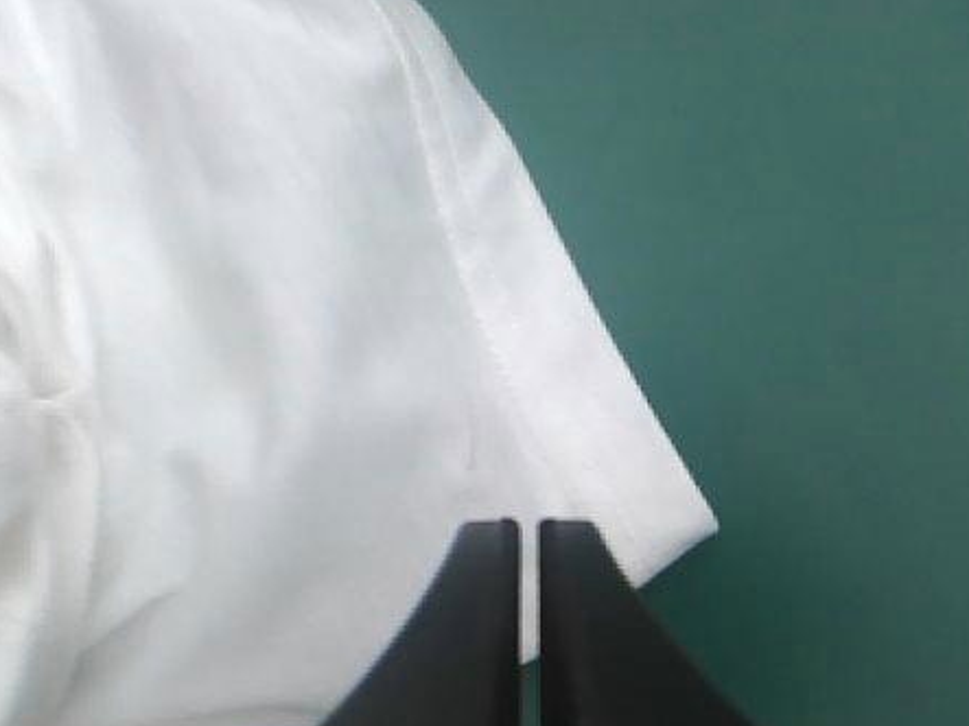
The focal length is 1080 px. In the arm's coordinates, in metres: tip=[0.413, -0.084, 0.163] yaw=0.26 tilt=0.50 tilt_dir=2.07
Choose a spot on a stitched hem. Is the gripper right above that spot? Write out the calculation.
Stitched hem: at (512, 344)
Going straight down, the gripper lands at: (573, 533)
Error right in the image ≈ -0.012 m
Error up in the image ≈ 0.036 m
Image right, in the arm's axes = (cos(yaw), sin(yaw)) = (cos(0.26), sin(0.26)) = (0.966, 0.257)
Image up, in the arm's axes = (-sin(yaw), cos(yaw)) = (-0.257, 0.966)
Move = error right · image right + error up · image up = -0.012 · (0.966, 0.257) + 0.036 · (-0.257, 0.966) = (-0.021, 0.032) m
New position = tip + move = (0.413, -0.084) + (-0.021, 0.032) = (0.392, -0.052) m
Distance to move = √((-0.021)² + 0.032²) = 0.038 m
Lined up (within 0.02 m)? 0.038 ≥ 0.02, so no
